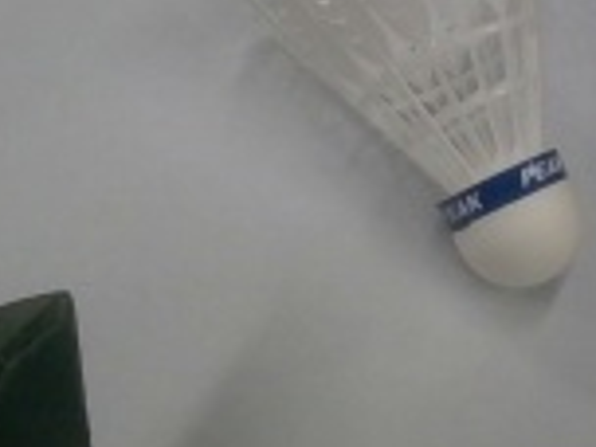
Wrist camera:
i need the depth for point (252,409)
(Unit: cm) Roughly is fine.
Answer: 15 cm, roughly.
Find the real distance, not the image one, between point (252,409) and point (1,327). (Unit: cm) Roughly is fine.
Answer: roughly 8 cm
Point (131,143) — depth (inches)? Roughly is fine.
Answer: The camera is 7 in from point (131,143).
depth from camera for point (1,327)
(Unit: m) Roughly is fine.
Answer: Roughly 0.09 m from the viewpoint.
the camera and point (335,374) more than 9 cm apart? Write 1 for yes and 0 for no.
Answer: 1
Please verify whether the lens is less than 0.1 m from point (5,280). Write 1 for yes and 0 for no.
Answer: 0
